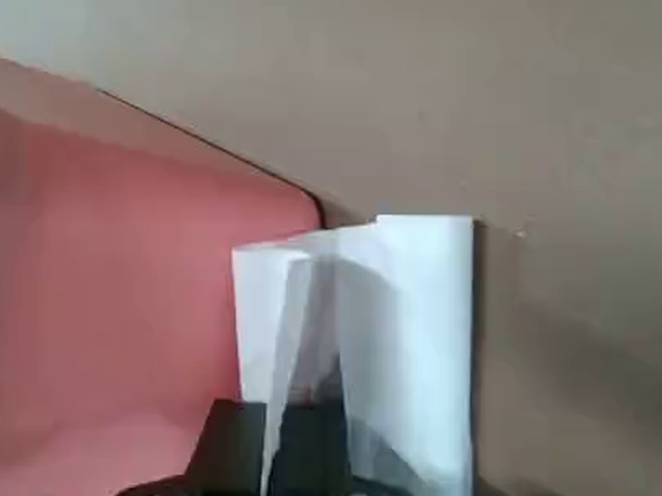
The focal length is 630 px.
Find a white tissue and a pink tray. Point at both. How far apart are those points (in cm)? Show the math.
White tissue: at (376, 293), depth ≈ 16.1 cm
Pink tray: at (26, 329), depth ≈ 13.3 cm
Offset in the image plane ≈ 7.7 cm
Depth offset = 16.1 − 13.3 = 2.8 cm
Distance = √(offset in the image plane² + depth offset²) = √(7.7² + 2.8²) = 8.2 cm
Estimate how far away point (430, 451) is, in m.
0.147
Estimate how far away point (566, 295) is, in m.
0.130
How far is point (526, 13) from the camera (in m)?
0.143
